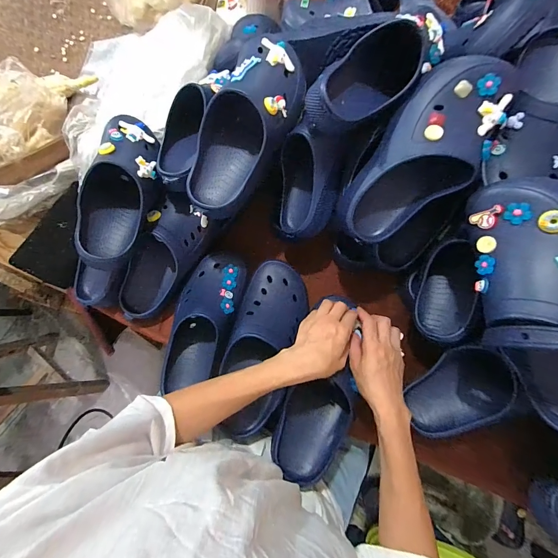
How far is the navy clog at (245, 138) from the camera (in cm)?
48.6
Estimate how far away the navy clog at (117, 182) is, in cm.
50.3
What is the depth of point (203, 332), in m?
0.507
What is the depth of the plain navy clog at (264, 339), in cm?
54.2
